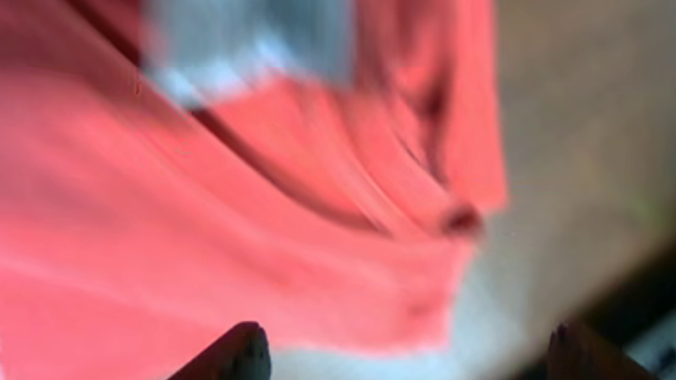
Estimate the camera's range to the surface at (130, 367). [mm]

I'd estimate 210 millimetres.

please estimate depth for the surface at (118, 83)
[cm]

The camera is 17 centimetres from the surface at (118, 83).

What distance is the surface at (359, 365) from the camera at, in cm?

The camera is 24 centimetres from the surface at (359, 365).

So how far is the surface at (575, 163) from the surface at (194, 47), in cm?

Straight line: 16 centimetres.

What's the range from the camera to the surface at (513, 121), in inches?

That's 8 inches.

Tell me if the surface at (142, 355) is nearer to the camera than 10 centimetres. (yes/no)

No

